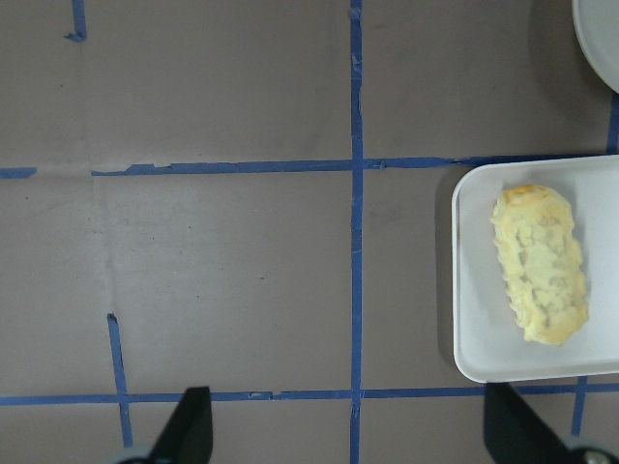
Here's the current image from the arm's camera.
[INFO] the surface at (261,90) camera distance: 40.7 centimeters.
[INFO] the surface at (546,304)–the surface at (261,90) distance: 32.1 centimeters.
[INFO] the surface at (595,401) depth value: 47.7 centimeters.
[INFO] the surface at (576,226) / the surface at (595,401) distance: 19.7 centimeters.
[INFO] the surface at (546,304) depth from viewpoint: 40.3 centimeters.
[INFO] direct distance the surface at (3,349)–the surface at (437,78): 50.7 centimeters.
